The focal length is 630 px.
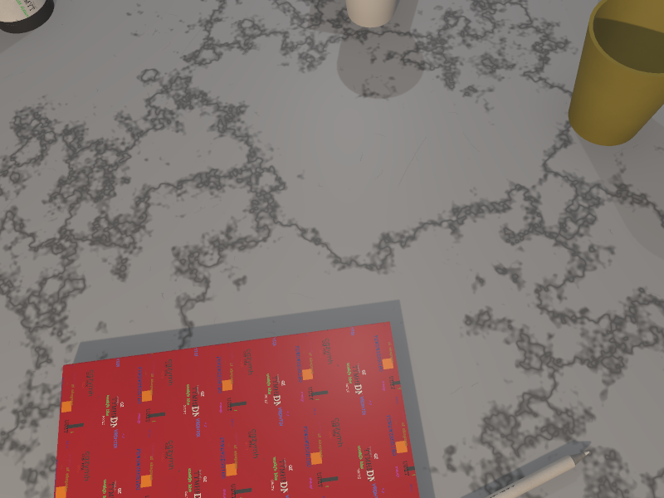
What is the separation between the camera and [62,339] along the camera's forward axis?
0.48 metres

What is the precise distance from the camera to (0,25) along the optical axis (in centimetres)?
61.3

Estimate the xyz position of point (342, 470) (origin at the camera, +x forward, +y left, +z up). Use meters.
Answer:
(0.412, -0.007, -0.144)

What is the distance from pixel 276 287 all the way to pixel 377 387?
0.11 m

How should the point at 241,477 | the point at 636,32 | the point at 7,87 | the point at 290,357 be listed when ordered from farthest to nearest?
the point at 7,87
the point at 636,32
the point at 290,357
the point at 241,477

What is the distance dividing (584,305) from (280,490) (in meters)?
0.25

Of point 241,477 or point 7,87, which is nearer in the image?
point 241,477

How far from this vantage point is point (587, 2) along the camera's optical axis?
1.952 ft

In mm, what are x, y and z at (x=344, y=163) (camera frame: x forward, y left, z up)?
(531, -11, 72)

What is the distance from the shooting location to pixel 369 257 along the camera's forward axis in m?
0.49

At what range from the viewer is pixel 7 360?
471 mm

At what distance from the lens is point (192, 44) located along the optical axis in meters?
0.60

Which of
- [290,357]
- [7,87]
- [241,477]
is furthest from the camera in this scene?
[7,87]

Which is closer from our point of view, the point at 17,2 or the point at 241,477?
the point at 241,477

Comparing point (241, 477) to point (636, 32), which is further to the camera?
point (636, 32)

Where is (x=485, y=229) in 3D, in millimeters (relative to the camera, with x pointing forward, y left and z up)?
(497, -121, 15)

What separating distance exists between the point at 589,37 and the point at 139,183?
0.37m

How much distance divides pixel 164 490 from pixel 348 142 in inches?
12.04

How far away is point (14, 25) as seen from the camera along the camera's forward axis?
60.9 centimetres

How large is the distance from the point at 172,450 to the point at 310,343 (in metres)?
0.12

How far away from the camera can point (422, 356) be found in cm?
45.5

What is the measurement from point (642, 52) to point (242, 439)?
42.6 centimetres

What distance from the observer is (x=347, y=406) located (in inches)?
16.91
